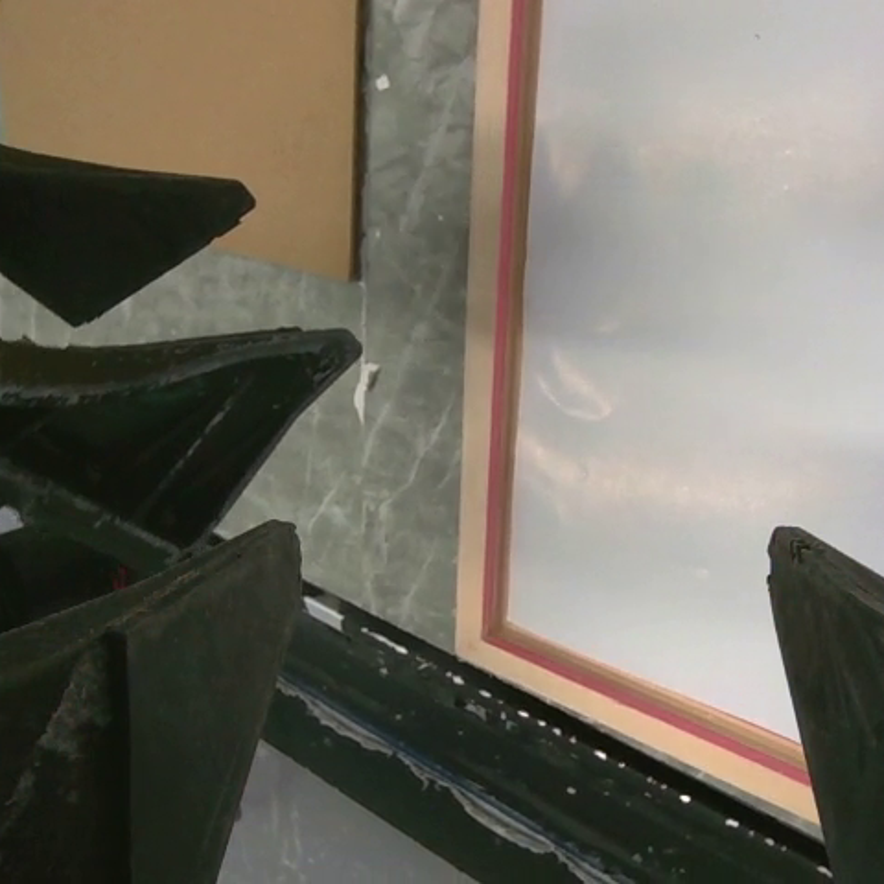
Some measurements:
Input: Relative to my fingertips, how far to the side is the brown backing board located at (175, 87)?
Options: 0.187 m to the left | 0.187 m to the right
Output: 0.187 m to the left
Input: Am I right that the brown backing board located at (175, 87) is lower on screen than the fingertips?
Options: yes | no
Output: no
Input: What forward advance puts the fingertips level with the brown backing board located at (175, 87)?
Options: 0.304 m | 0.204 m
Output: 0.304 m
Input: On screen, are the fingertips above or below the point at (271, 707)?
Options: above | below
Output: above
